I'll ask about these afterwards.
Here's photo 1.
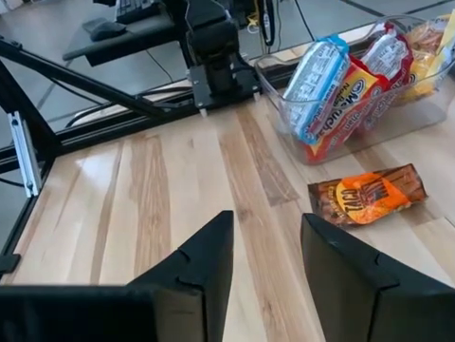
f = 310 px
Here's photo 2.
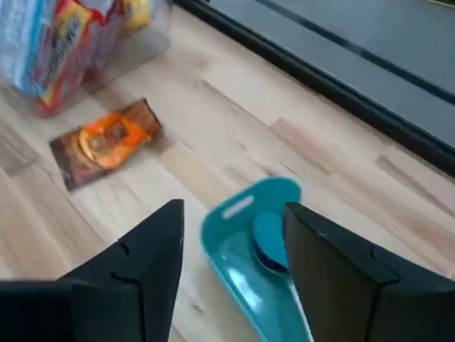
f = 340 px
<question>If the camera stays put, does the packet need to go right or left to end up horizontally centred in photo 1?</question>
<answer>Left.</answer>
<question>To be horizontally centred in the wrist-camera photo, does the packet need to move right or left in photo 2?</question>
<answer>Right.</answer>
